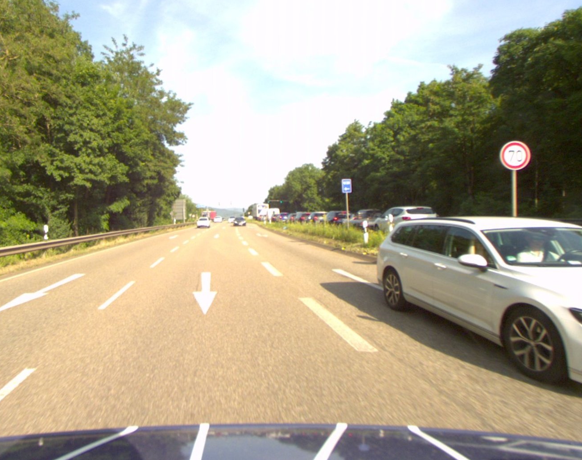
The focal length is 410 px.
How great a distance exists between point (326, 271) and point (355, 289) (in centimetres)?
295

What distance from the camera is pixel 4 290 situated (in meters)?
8.67

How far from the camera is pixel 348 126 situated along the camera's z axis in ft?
227

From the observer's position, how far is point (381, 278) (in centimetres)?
713

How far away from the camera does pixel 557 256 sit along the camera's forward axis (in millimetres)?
5921

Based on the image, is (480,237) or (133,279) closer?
(480,237)

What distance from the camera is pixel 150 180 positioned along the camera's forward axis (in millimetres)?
35488

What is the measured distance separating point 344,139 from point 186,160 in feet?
118

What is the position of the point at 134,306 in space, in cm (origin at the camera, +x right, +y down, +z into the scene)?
(-306, 148, 742)

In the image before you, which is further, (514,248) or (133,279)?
(133,279)

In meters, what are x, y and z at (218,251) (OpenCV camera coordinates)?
(-3.50, 1.02, 18.56)

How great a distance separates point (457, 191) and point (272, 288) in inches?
1596

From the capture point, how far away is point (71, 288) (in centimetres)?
909

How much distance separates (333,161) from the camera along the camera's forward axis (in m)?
77.3

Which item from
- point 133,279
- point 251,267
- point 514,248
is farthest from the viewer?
point 251,267

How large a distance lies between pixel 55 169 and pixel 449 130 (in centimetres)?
3416

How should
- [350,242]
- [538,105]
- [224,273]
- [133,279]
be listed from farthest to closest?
[538,105], [350,242], [224,273], [133,279]

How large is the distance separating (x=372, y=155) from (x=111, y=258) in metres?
44.8

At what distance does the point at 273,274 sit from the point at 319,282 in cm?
168

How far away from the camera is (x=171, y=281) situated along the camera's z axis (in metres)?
10.3

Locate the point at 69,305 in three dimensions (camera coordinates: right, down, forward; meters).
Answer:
(-4.36, 1.50, 7.31)

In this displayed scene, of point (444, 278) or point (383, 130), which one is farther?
point (383, 130)

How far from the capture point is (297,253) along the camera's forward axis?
57.8 feet
